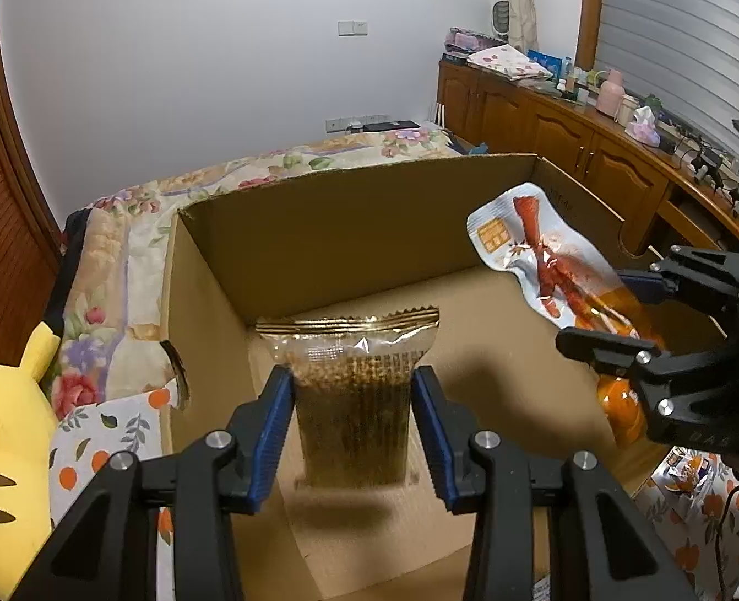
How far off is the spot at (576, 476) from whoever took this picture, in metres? 0.061 m
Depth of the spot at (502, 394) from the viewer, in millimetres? 241 mm
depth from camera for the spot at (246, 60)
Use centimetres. 133.4 cm
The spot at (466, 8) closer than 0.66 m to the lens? nope
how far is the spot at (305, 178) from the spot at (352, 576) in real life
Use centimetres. 25.3 cm
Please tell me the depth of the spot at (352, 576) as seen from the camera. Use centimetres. 15.3 cm
